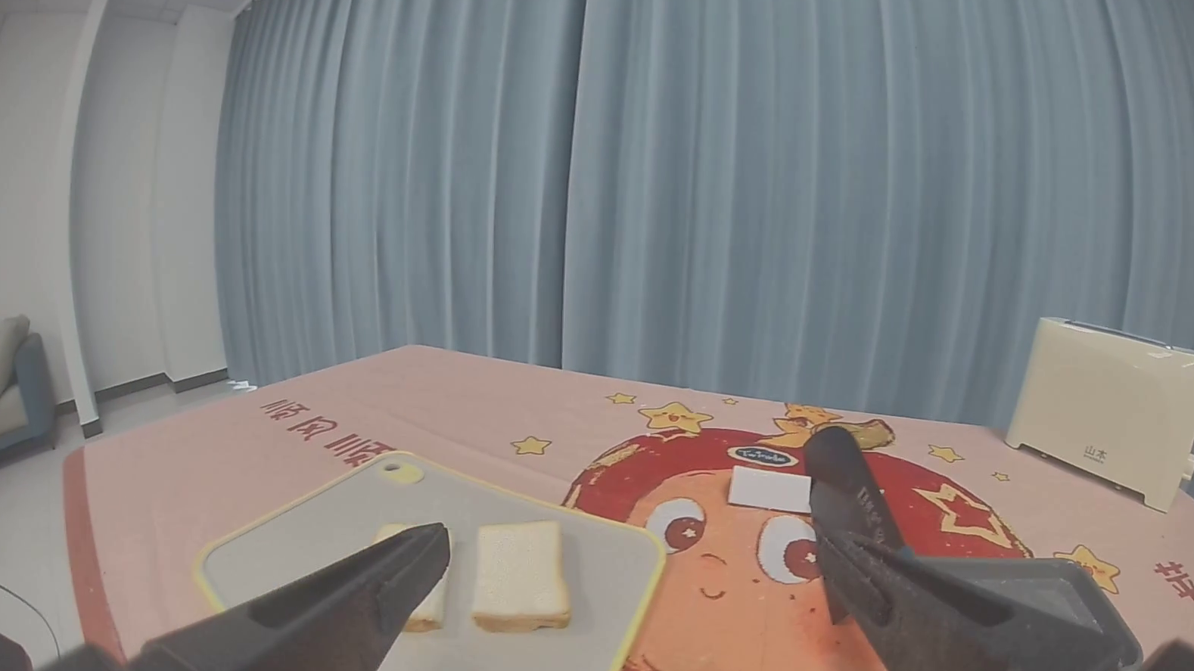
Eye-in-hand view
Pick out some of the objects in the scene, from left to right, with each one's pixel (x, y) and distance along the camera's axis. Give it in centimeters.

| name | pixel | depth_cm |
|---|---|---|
| white bread slice | [428, 615] | 15.2 |
| white bread slice | [520, 585] | 18.0 |

